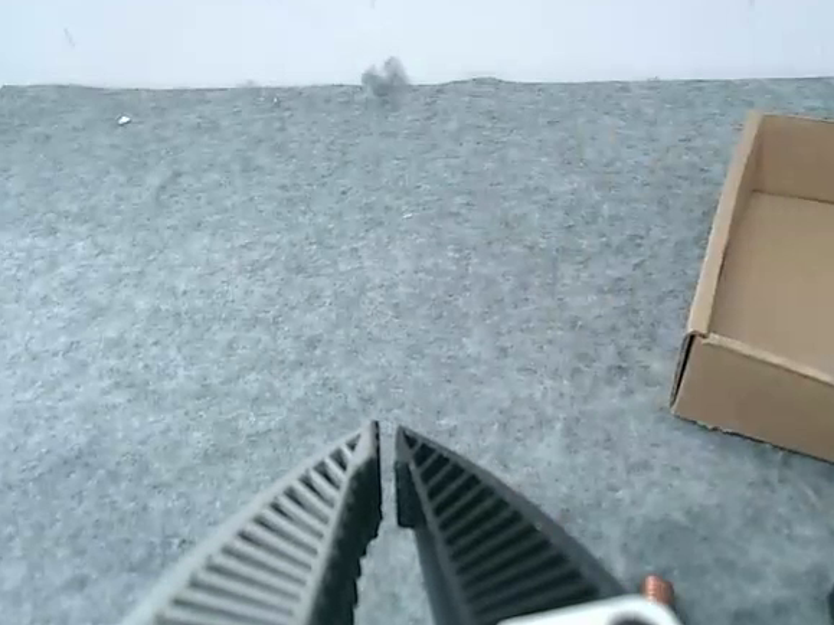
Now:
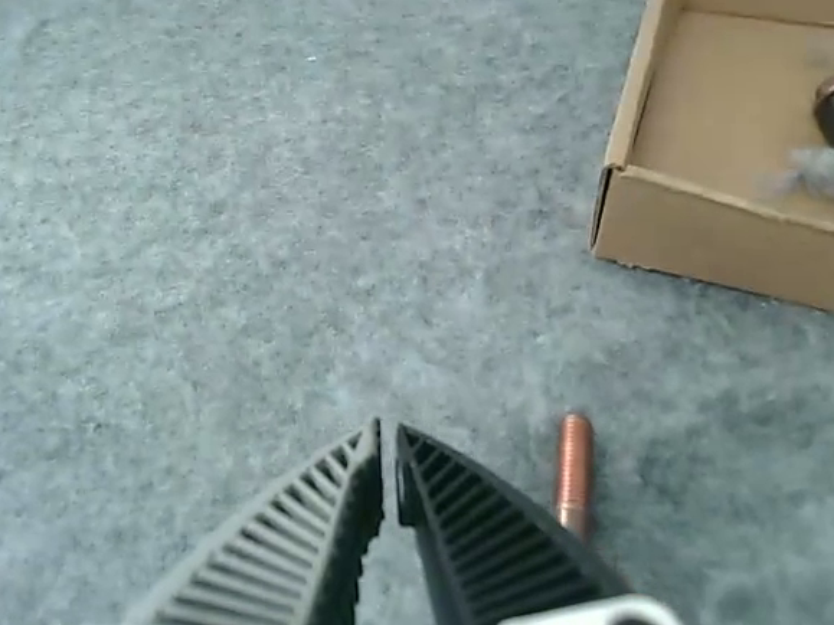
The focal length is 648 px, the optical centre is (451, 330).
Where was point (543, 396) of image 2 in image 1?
[622, 553]
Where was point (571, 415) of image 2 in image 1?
[652, 576]
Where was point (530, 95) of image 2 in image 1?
[608, 260]
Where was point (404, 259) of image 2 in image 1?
[485, 404]
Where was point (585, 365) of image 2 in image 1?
[665, 524]
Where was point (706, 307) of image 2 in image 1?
[790, 476]
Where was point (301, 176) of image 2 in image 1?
[392, 319]
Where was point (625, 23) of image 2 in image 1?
[698, 201]
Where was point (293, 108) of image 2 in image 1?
[387, 258]
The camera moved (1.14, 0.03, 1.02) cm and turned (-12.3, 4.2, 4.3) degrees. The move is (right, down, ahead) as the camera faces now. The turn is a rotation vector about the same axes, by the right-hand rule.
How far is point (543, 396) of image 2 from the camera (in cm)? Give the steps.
Match in image 1: (622, 553)
Lens distortion: small
With the camera's turn undone = (622, 553) rotated by (12.3, -4.2, -4.3) degrees = (575, 393)
Shift in x = 575 − 543 = 32 px
Pixels from centre = 575 − 451 = 124 px
Depth = (focal length × move right − pixels from centre × move ahead) / shift = (648 × 1.14 − 124 × 1.02) / 32 = (738.72 − 126.48) / 32 = 612.24 / 32 = 19.1 cm
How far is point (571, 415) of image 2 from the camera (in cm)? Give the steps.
Match in image 1: (652, 576)
Lens distortion: small
With the camera's turn undone = (652, 576) rotated by (12.3, -4.2, -4.3) degrees = (603, 411)
Shift in x = 603 − 571 = 32 px
Pixels from centre = 603 − 451 = 152 px
Depth = (focal length × move right − pixels from centre × move ahead) / shift = (648 × 1.14 − 152 × 1.02) / 32 = (738.72 − 155.04) / 32 = 583.68 / 32 = 18.2 cm
